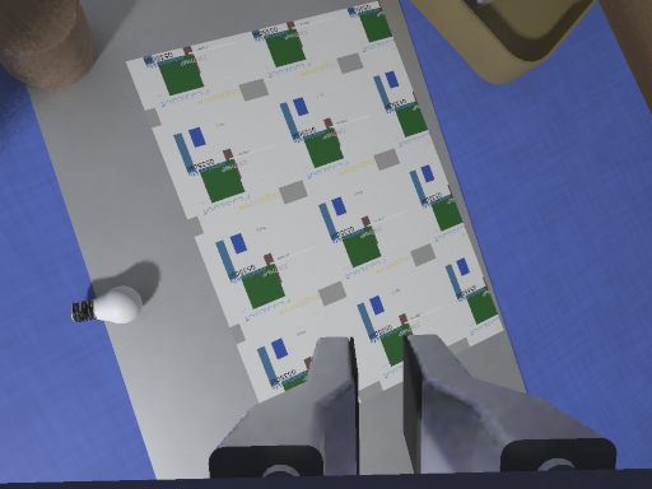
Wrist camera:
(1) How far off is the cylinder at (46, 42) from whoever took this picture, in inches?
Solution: 11 inches
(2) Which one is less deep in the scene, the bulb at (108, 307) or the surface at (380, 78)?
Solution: the bulb at (108, 307)
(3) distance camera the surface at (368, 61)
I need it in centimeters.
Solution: 39 centimeters
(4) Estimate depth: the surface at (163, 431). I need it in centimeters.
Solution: 33 centimeters
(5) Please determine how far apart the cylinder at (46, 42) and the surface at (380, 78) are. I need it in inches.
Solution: 9 inches
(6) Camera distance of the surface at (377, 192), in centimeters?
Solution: 39 centimeters
